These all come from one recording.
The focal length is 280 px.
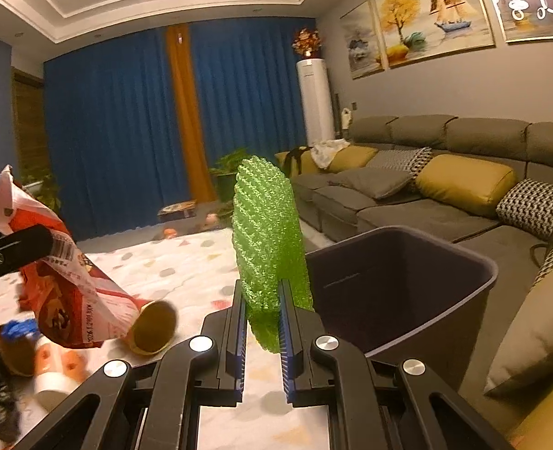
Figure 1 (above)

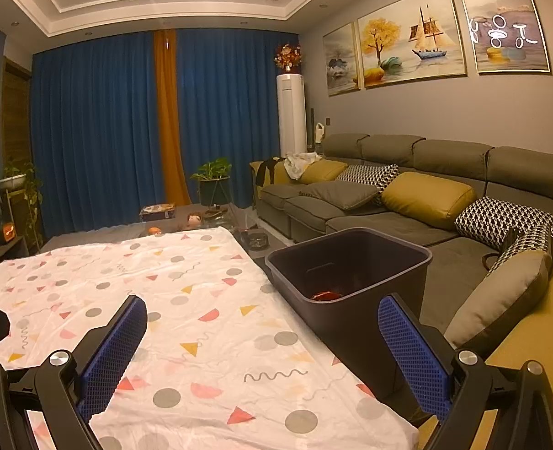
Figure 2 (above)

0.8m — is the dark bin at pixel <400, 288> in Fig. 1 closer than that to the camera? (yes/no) yes
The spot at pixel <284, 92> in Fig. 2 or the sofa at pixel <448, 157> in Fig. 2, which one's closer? sofa at pixel <448, 157> in Fig. 2
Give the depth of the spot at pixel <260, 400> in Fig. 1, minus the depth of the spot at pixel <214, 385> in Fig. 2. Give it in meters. -0.05
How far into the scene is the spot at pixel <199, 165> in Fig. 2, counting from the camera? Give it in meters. 3.32
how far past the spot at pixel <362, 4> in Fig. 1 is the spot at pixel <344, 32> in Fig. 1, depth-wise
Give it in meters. 0.46
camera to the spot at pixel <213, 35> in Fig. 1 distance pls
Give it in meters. 2.83
